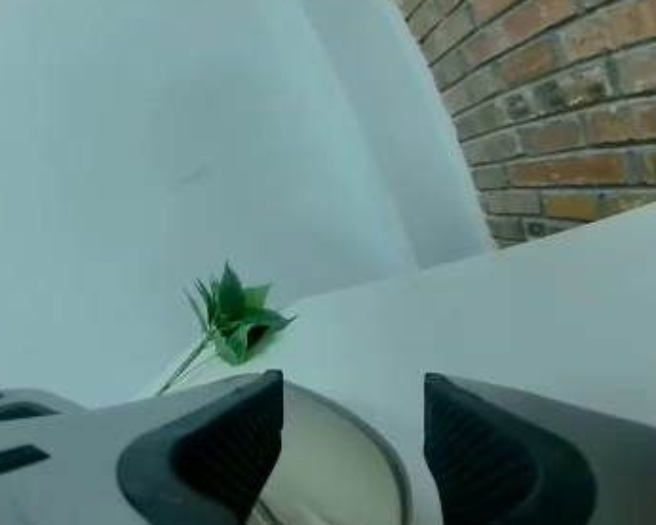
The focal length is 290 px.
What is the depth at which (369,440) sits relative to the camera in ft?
0.611

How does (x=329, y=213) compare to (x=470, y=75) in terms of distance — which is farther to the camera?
(x=329, y=213)

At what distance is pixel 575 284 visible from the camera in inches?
8.14

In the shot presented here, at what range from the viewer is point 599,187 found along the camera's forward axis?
309mm

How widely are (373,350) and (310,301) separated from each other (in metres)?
0.208

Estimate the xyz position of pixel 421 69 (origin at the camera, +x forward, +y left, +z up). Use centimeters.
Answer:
(52.5, -20.2, 42.1)

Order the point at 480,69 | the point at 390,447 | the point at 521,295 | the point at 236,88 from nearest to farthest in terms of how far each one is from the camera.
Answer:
the point at 390,447 → the point at 521,295 → the point at 480,69 → the point at 236,88

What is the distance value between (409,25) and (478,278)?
56.7cm

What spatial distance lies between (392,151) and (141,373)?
2.777ft

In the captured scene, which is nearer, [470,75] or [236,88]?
[470,75]

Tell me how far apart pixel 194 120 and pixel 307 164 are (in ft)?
0.953

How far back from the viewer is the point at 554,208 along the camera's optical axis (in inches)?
16.18

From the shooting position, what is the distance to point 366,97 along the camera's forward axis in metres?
0.529

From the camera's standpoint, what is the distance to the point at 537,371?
164 mm

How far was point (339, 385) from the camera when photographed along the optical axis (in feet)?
0.847

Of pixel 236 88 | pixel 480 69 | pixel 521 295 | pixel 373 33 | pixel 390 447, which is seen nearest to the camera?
pixel 390 447

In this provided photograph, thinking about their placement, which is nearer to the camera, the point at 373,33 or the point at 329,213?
the point at 373,33

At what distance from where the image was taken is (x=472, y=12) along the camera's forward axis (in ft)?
1.112

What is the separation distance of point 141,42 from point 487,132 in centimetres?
83.7

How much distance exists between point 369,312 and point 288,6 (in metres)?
0.687

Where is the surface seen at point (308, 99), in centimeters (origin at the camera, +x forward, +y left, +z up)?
(63.2, 5.0, 39.5)

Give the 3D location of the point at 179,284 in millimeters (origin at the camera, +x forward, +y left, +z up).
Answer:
(666, 362, -58)

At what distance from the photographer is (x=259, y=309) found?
0.451 meters
